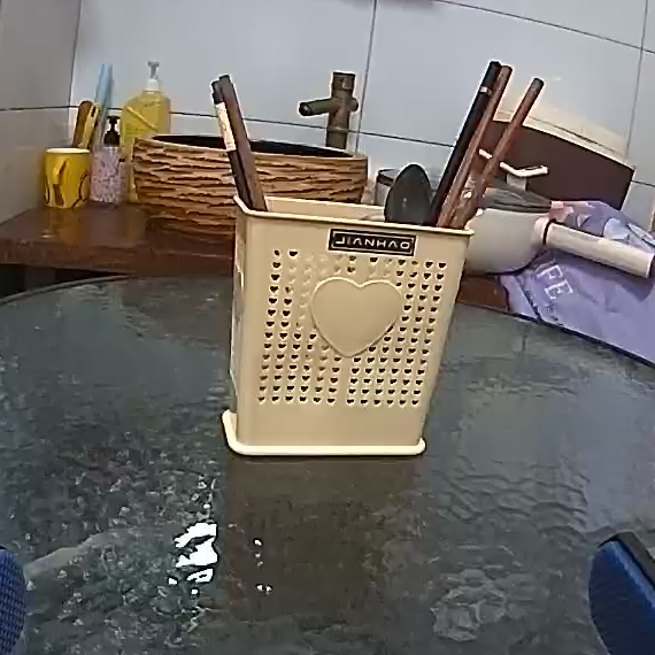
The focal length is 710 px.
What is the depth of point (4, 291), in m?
1.05
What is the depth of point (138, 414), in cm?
48.8
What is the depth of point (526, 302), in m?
1.01
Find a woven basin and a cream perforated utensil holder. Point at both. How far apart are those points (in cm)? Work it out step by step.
Woven basin: at (185, 182), depth ≈ 99.7 cm
Cream perforated utensil holder: at (345, 301), depth ≈ 42.2 cm
Gap in the image plane ≈ 28.9 cm
Depth gap = 99.7 - 42.2 = 57.5 cm
Straight-line distance = √(gap in the image plane² + depth gap²) = √(28.9² + 57.5²) = 64.4 cm
